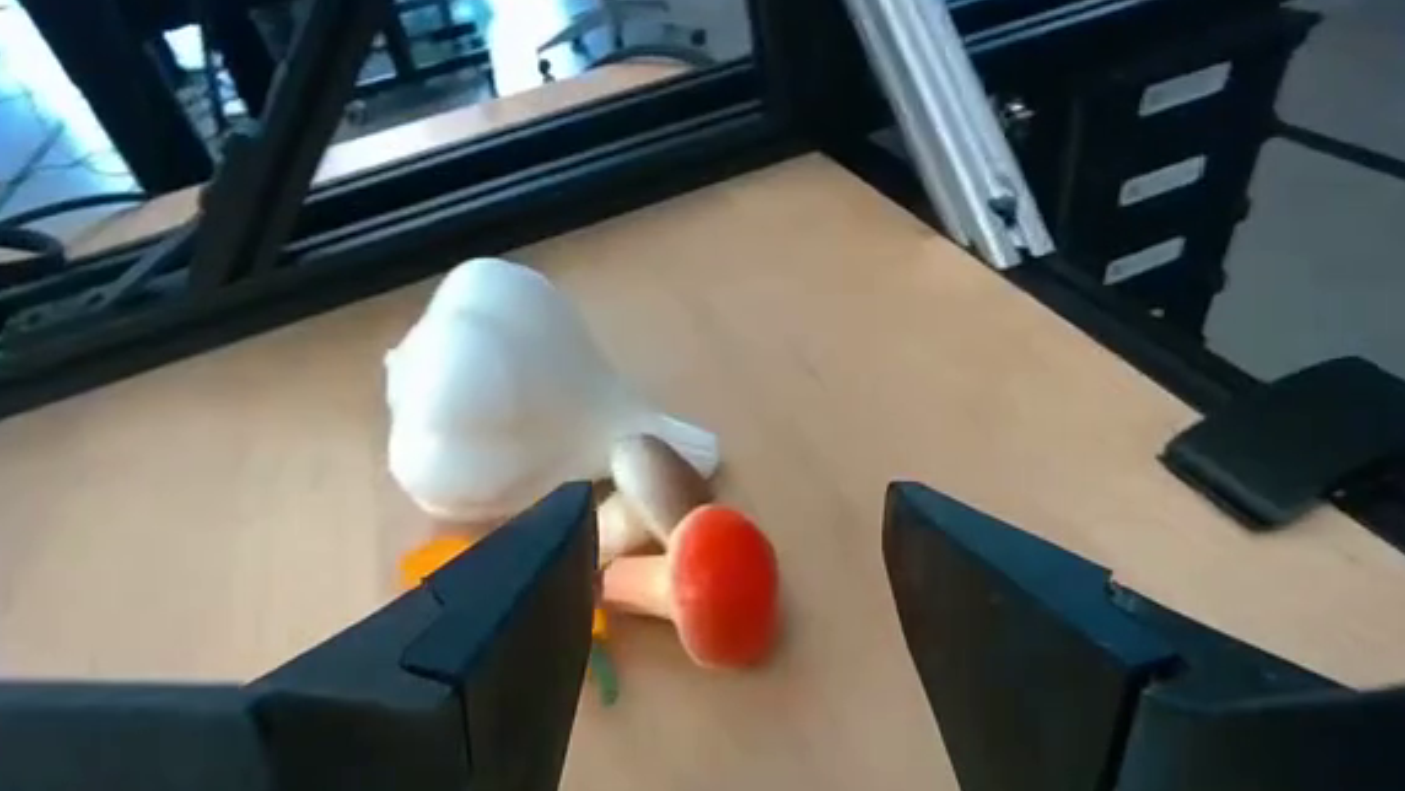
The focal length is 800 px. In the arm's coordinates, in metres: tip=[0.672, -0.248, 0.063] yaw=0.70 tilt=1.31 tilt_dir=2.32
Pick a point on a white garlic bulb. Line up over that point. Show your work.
White garlic bulb: at (499, 396)
Going straight down, the gripper lands at: (789, 734)
Offset right in the picture: about -0.050 m
Offset up in the picture: about 0.057 m
Picture right, in the arm's axes = (cos(yaw), sin(yaw)) = (cos(0.70), sin(0.70)) = (0.765, 0.644)
Picture up, in the arm's axes = (-sin(yaw), cos(yaw)) = (-0.644, 0.765)
Move = offset right * picture right + offset up * picture up = -0.050 * (0.765, 0.644) + 0.057 * (-0.644, 0.765) = (-0.075, 0.011) m
Goal = tip + move = (0.672, -0.248) + (-0.075, 0.011) = (0.597, -0.237) m
Distance to move = sqrt((-0.075)^2 + 0.011^2) = 0.076 m
Lined up to begin with (within 0.02 m)? 0.076 >= 0.02, so no
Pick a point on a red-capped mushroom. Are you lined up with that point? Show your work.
Red-capped mushroom: at (708, 585)
Going straight down, the gripper lands at: (789, 734)
Offset right in the picture: about -0.011 m
Offset up in the picture: about 0.018 m
Picture right, in the arm's axes = (cos(yaw), sin(yaw)) = (cos(0.70), sin(0.70)) = (0.765, 0.644)
Picture up, in the arm's axes = (-sin(yaw), cos(yaw)) = (-0.644, 0.765)
Move = offset right * picture right + offset up * picture up = -0.011 * (0.765, 0.644) + 0.018 * (-0.644, 0.765) = (-0.020, 0.007) m
Goal = tip + move = (0.672, -0.248) + (-0.020, 0.007) = (0.652, -0.241) m
Distance to move = sqrt((-0.020)^2 + 0.007^2) = 0.021 m
Lined up (within 0.02 m)? 0.021 >= 0.02, so no
